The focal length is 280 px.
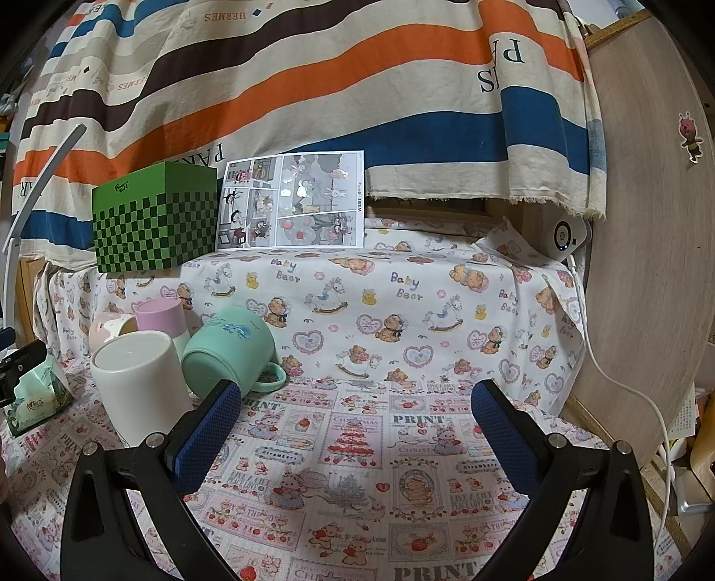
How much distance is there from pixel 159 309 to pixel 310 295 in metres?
0.18

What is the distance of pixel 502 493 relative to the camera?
0.16 m

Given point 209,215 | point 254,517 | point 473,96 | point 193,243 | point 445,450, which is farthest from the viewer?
point 209,215

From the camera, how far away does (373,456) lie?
8.31 inches

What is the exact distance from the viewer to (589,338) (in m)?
0.26

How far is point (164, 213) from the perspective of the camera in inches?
10.00

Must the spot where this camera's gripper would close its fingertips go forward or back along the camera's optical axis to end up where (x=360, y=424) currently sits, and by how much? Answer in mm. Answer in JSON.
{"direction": "forward", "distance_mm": 124}

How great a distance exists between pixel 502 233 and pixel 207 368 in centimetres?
42.4

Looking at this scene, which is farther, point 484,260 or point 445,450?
point 484,260

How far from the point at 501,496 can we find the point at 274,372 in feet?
0.91

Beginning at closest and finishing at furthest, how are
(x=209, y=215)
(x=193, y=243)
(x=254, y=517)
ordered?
(x=254, y=517) < (x=193, y=243) < (x=209, y=215)

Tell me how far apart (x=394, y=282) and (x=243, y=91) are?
1.330ft

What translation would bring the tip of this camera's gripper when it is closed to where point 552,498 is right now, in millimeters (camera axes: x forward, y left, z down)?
(-89, -47, 12)

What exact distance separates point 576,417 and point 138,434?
0.46 meters

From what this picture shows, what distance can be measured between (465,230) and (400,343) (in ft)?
0.70

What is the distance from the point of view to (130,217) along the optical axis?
253 mm

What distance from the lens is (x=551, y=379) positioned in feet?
1.04

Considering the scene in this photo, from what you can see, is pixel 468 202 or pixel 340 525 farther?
pixel 468 202

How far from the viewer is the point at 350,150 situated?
0.38m

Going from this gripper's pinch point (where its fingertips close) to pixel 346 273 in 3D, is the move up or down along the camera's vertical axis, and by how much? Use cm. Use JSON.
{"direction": "up", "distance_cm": 6.5}

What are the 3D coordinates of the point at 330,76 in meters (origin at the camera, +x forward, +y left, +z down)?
(0.319, 0.041, -0.346)

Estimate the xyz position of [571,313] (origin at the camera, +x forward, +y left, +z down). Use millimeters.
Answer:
(267, -269, 16)

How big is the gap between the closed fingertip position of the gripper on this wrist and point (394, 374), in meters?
0.21

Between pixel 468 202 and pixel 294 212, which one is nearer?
pixel 294 212

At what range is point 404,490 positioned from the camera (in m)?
0.17

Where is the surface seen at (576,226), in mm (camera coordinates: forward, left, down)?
(267, -289, -98)

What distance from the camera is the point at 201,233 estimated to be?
0.34 m
